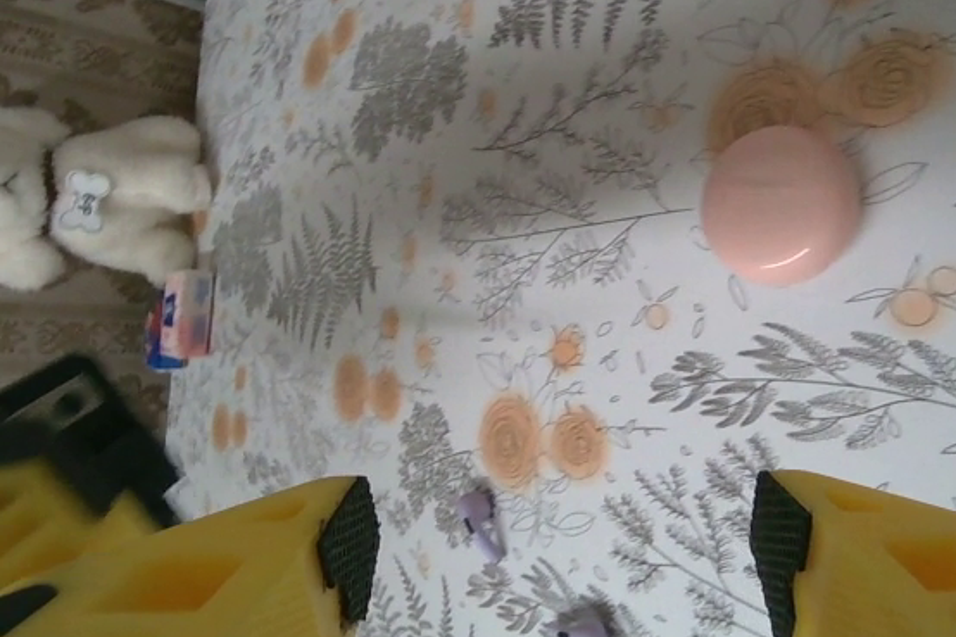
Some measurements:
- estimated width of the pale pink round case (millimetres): 48
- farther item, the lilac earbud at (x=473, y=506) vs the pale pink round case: lilac earbud
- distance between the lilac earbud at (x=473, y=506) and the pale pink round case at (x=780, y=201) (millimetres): 195
